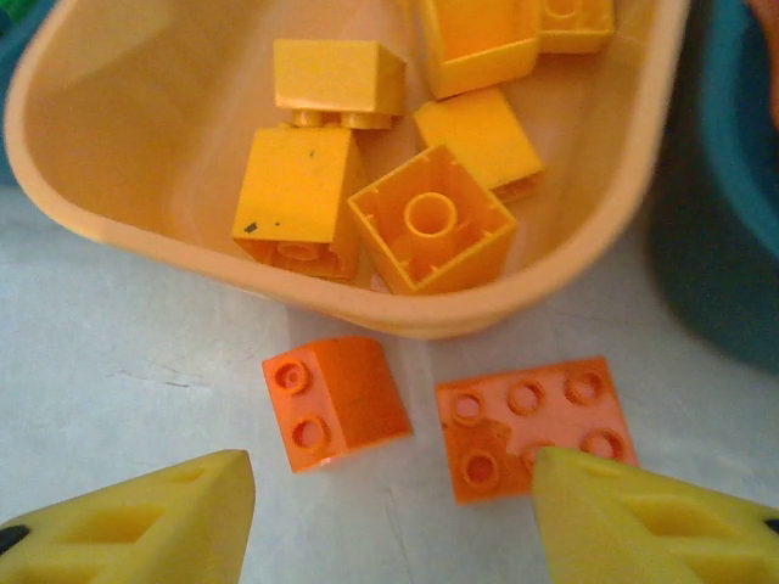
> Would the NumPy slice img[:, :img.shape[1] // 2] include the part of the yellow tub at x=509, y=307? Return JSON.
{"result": "no"}
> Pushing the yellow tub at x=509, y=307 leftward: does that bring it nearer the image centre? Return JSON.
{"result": "yes"}
